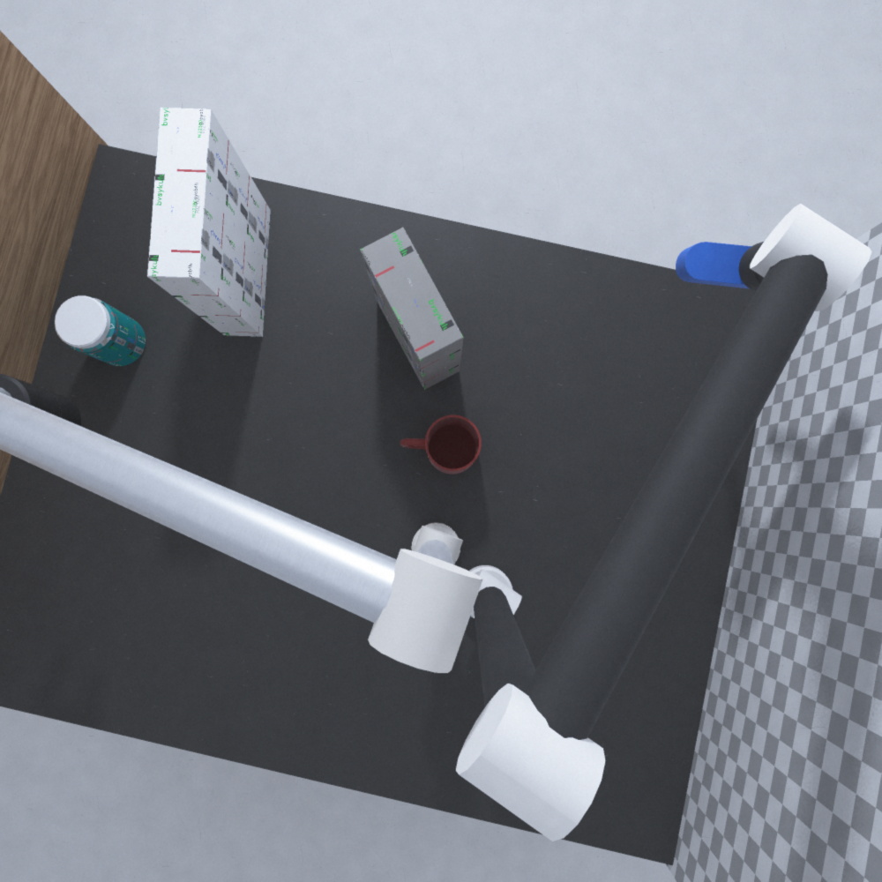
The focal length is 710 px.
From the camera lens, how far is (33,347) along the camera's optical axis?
3.459 feet

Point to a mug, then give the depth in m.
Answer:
[449,444], 1.055 m

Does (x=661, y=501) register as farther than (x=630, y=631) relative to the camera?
Yes

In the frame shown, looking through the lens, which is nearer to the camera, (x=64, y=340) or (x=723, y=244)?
(x=723, y=244)

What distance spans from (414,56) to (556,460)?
48.42 inches

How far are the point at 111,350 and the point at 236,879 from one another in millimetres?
1261

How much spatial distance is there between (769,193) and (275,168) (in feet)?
3.959

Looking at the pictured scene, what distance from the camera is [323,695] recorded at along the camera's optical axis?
102.7 centimetres

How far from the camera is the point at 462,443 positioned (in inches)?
41.52

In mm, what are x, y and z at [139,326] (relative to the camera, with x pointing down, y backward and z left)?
(-171, -1060, 452)

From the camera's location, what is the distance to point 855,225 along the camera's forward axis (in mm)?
1712

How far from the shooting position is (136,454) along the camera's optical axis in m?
0.506

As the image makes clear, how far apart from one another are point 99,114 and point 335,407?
1.224m

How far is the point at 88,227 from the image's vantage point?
108.9cm

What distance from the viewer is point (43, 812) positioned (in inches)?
62.94

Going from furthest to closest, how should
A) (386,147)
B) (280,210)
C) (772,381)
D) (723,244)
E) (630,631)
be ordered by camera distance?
(386,147) > (280,210) > (723,244) > (772,381) > (630,631)

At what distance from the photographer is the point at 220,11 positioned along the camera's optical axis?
1.764m

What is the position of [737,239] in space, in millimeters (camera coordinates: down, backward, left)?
(-488, -1710, -719)
